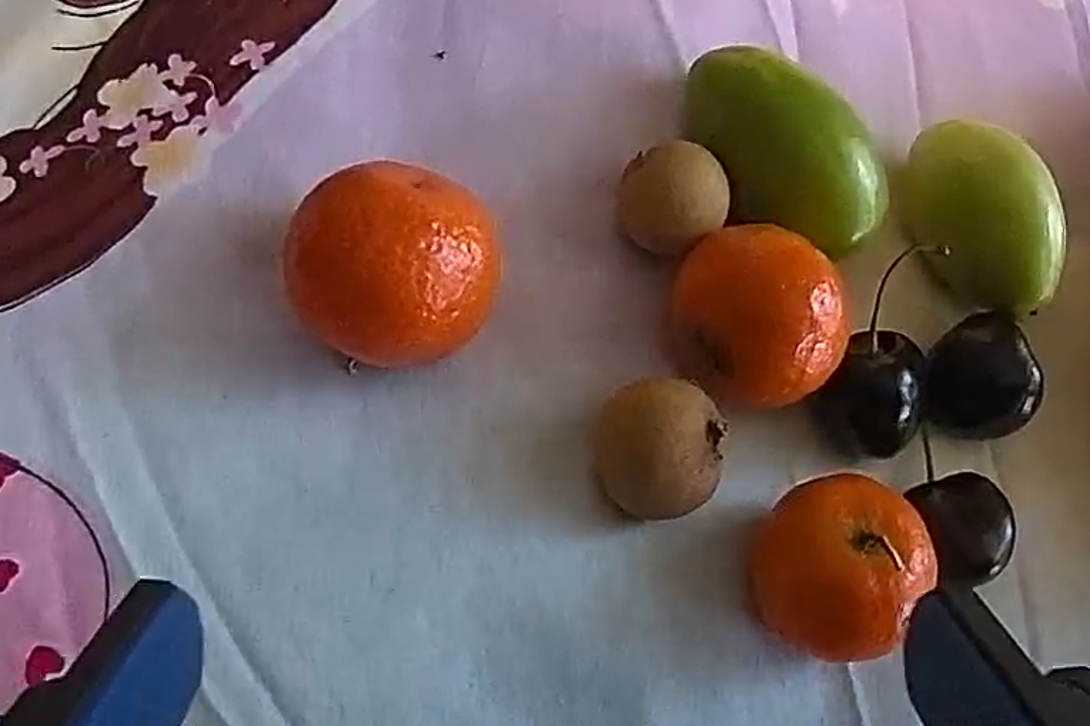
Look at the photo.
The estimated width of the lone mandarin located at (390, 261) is 4 cm.
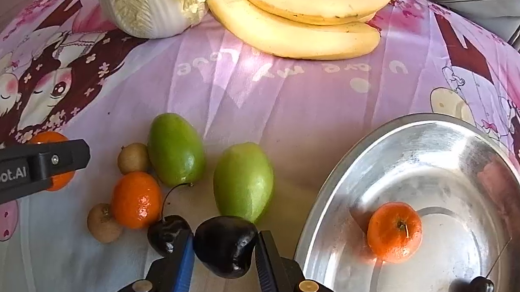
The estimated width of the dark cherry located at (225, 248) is 3 cm.
